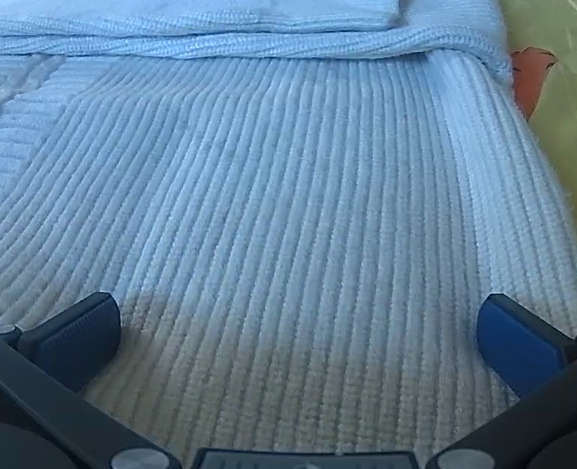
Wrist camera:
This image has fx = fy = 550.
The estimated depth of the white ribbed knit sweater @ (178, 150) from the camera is 20.4 centimetres.
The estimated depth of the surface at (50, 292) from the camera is 15.5 centimetres.
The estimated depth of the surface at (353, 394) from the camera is 13.5 centimetres.
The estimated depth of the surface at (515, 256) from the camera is 15.9 centimetres.
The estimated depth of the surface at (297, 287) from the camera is 15.9 centimetres.
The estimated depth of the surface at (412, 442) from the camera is 12.5 centimetres.
